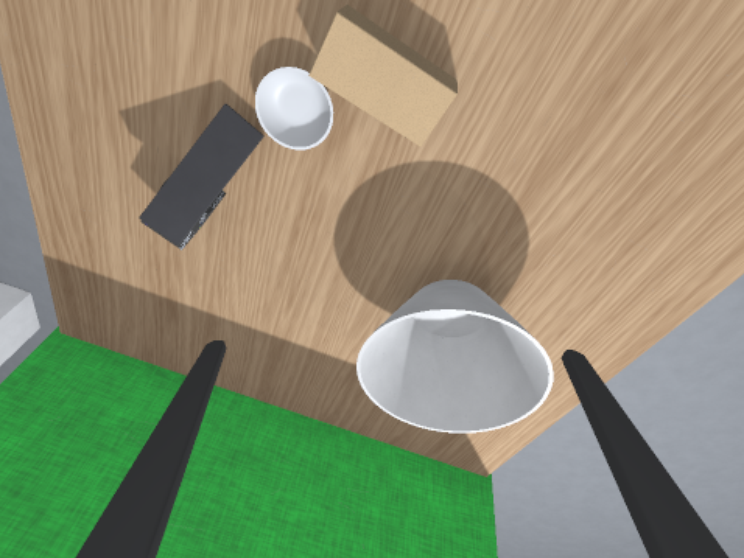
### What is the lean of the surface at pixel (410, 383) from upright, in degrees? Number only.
26

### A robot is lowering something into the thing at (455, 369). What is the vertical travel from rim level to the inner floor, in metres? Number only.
0.115

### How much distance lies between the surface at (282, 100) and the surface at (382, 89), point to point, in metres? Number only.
0.118

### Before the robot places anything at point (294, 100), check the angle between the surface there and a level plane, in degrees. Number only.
0

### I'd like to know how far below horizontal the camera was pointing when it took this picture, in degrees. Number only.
50

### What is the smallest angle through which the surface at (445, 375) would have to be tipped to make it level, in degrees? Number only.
64

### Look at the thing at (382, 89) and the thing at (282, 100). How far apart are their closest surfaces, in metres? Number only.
0.006

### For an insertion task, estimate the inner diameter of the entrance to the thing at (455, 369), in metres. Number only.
0.211

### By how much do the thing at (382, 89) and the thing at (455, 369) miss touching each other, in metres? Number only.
0.158

